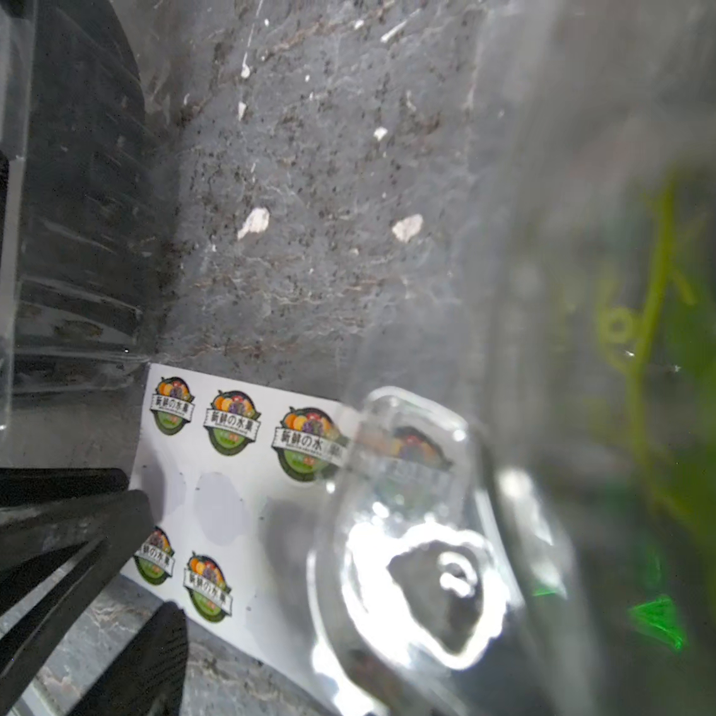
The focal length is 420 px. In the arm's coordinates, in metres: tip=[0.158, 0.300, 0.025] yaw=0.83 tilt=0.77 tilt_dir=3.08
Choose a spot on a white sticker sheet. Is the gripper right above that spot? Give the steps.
White sticker sheet: pixel (223, 505)
Where the gripper would land: (353, 598)
Gap right in the image ≈ -0.046 m
Gap up in the image ≈ 0.018 m
Image right, in the arm's axes = (cos(yaw), sin(yaw)) = (cos(0.83), sin(0.83)) = (0.675, 0.738)
Image up, in the arm's axes = (-sin(yaw), cos(yaw)) = (-0.738, 0.675)
Move = gap right × image right + gap up × image up = -0.046 × (0.675, 0.738) + 0.018 × (-0.738, 0.675) = (-0.044, -0.022) m
Target = tip + move = (0.158, 0.300) + (-0.044, -0.022) = (0.114, 0.278) m
Length of the move = √((-0.044)² + (-0.022)²) = 0.049 m
Lined up (within 0.02 m)? 0.049 ≥ 0.02, so no
